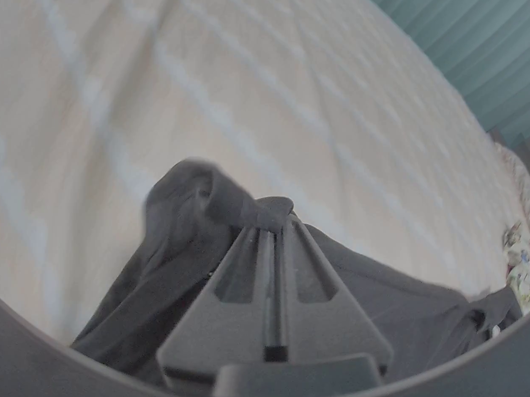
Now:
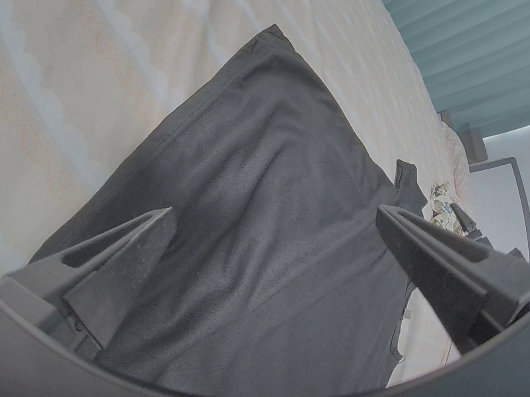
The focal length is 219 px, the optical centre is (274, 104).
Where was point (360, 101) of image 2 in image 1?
[399, 173]
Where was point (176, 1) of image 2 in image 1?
[73, 103]
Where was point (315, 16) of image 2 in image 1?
[316, 67]
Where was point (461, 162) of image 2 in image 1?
[526, 185]
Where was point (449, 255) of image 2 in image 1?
on the gripper
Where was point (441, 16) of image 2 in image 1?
[465, 25]
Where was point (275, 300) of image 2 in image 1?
out of view
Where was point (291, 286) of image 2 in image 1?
out of view
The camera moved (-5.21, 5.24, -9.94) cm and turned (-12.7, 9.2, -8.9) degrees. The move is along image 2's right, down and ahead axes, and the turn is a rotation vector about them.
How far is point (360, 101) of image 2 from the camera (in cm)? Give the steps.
In image 1: (399, 173)
Lens distortion: too large to triangulate
Depth ≈ 38.2 cm
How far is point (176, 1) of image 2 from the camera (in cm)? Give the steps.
In image 1: (73, 103)
Lens distortion: too large to triangulate
Depth ≈ 18.4 cm
